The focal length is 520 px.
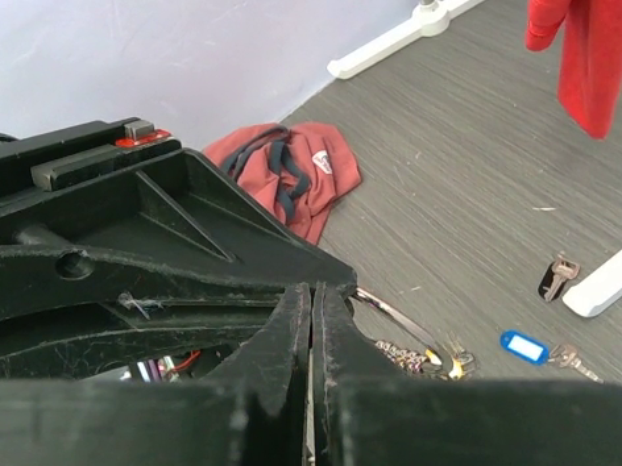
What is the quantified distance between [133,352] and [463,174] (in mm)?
571

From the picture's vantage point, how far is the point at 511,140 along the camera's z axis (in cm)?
65.8

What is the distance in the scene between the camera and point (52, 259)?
132mm

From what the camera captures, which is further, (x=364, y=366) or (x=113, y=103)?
(x=113, y=103)

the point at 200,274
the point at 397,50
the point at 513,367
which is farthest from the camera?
the point at 397,50

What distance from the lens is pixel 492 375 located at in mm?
509

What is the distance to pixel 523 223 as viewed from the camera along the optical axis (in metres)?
0.587

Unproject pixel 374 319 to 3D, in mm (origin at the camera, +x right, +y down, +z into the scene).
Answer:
(73, 99, 592)

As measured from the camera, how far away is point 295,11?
82.3 cm

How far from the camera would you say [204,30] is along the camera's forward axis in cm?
77.3

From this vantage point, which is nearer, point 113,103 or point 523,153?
point 523,153

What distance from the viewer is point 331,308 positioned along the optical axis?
122mm

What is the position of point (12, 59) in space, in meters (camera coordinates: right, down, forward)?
(-0.388, -0.225, 0.674)

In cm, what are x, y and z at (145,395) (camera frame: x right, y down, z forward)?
(-1.1, 1.1, 3.5)

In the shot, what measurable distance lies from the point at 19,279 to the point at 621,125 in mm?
668

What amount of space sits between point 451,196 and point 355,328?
56.5 cm

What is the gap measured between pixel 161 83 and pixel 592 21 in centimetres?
60.2

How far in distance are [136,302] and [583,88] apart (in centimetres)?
44.5

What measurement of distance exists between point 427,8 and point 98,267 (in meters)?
0.804

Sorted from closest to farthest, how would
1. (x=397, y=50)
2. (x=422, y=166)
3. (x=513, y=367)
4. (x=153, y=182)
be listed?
(x=153, y=182) < (x=513, y=367) < (x=422, y=166) < (x=397, y=50)

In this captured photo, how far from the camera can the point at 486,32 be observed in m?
0.788

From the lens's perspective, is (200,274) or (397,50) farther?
(397,50)

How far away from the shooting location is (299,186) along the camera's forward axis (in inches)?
27.17
